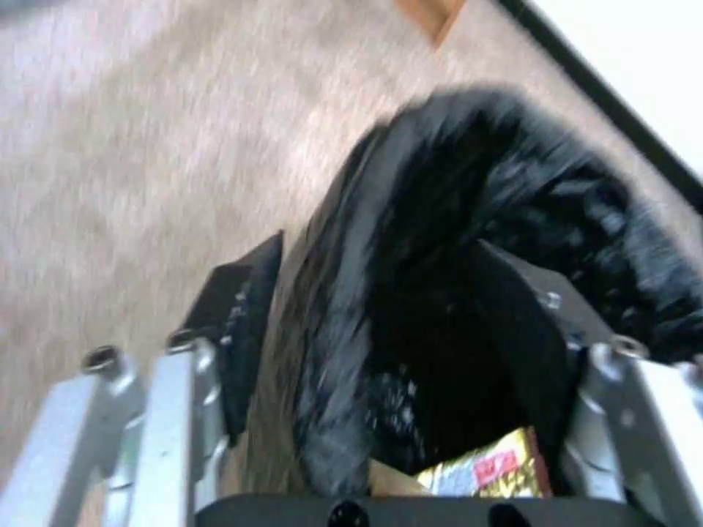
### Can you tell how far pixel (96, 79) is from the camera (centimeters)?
~38 centimeters

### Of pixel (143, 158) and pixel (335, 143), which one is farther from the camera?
pixel (335, 143)

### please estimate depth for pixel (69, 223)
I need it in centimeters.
~33 centimeters

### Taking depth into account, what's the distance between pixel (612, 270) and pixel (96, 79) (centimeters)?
~49 centimeters

